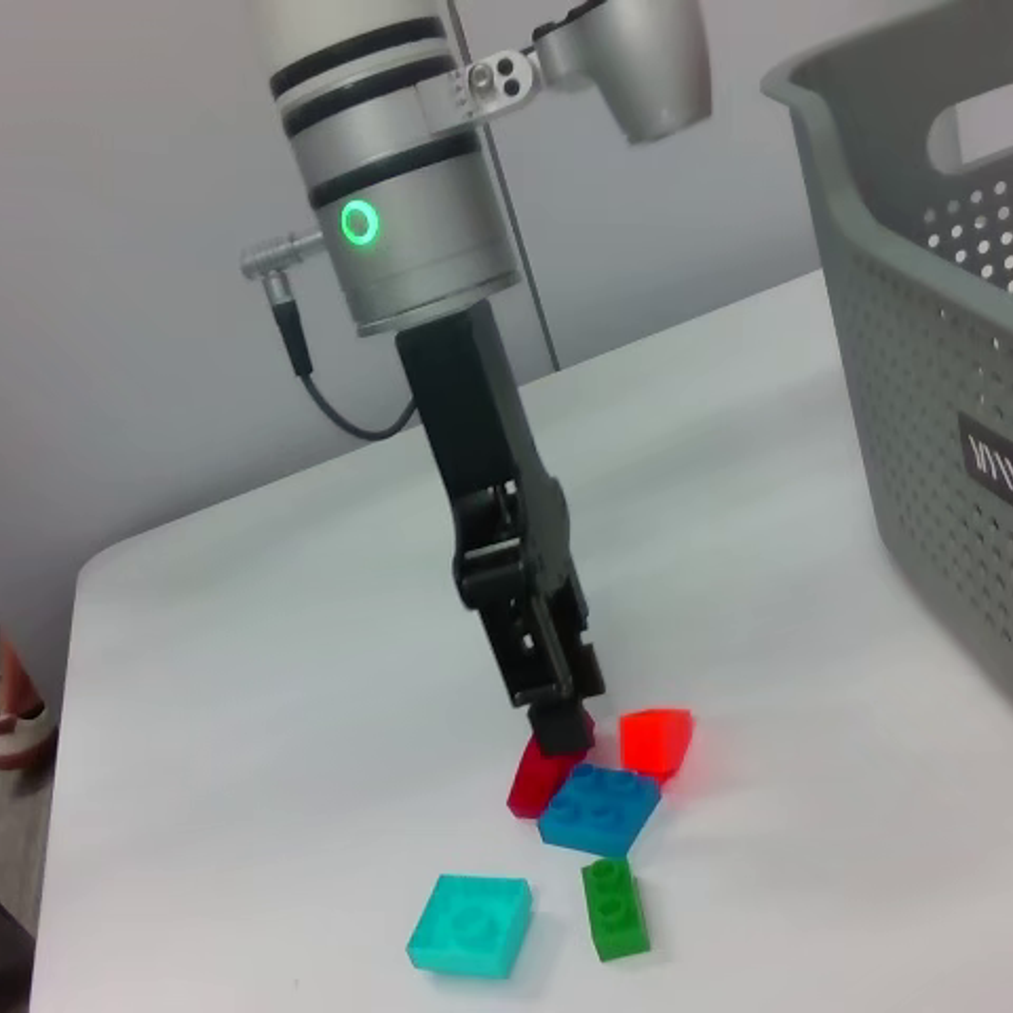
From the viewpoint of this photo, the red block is 45 centimetres away.
